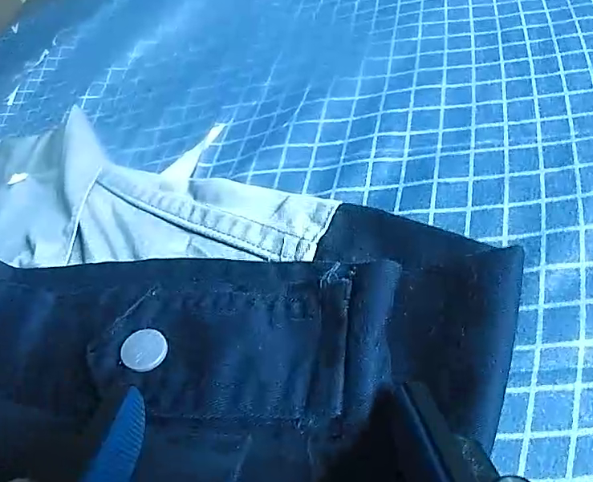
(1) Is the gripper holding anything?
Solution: Not clearly; its tips are at the dark fabric
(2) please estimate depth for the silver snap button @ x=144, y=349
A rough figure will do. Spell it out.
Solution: one hundred forty-two millimetres
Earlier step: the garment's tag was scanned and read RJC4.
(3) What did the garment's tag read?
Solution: RJC4
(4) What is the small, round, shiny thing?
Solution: A metal button
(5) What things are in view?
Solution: A dark garment with a pale lining and a metal button, a blue surface with a pale grid pattern, and the gripper's tips.
